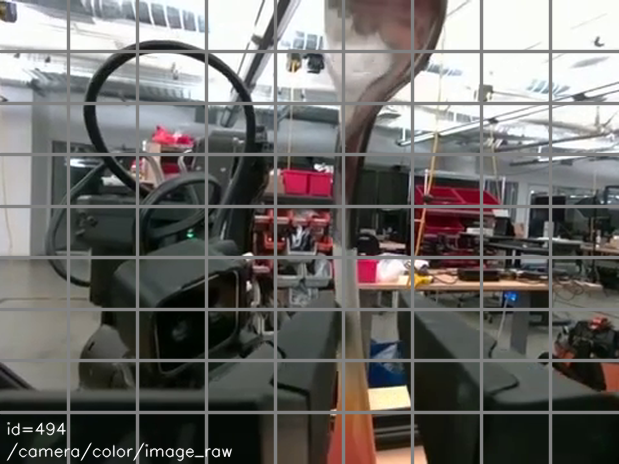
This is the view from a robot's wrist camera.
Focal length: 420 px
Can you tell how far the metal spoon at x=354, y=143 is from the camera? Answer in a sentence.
From the lens, the metal spoon at x=354, y=143 is about 0.1 m away.
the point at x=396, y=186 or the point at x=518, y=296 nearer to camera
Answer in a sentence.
Of the point at x=396, y=186 and the point at x=518, y=296, the shallower in depth is the point at x=518, y=296.
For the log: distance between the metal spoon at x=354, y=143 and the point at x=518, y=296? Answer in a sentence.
The direct distance between the metal spoon at x=354, y=143 and the point at x=518, y=296 works out to 3.1 m.
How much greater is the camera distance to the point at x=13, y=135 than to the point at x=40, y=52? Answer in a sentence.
The camera's distance to the point at x=13, y=135 is greater than its distance to the point at x=40, y=52 by 0.9 m.
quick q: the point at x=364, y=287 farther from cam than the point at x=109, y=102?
no
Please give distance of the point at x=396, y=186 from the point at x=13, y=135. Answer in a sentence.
The actual distance between the point at x=396, y=186 and the point at x=13, y=135 is close to 4.7 m.
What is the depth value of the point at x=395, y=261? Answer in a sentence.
The picture puts the point at x=395, y=261 at a depth of 2.3 m.
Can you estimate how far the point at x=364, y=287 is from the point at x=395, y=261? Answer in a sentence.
The real-world distance between the point at x=395, y=261 and the point at x=364, y=287 is approximately 0.3 m.
